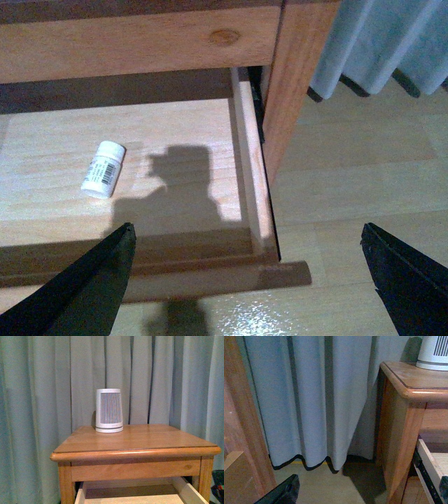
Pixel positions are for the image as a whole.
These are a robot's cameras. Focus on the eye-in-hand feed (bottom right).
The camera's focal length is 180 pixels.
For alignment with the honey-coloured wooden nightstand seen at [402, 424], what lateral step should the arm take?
right: 10.5 cm
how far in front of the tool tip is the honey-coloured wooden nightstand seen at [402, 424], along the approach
roughly 30.1 cm
